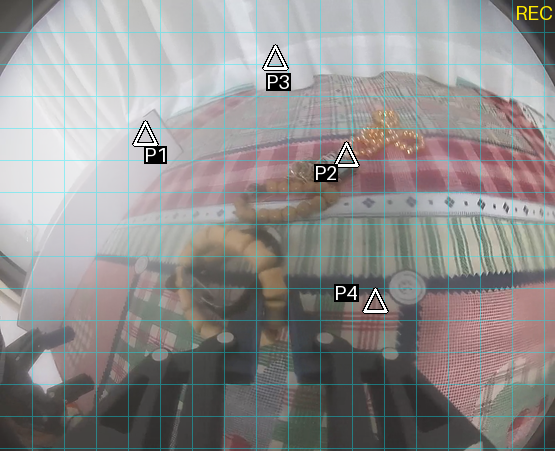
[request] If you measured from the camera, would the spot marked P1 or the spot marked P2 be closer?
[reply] the spot marked P2
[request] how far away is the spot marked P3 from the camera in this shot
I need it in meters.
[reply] 0.288 m
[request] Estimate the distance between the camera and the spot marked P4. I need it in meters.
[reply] 0.109 m
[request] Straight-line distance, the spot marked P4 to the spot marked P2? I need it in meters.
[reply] 0.133 m
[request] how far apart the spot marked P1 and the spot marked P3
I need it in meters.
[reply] 0.269 m
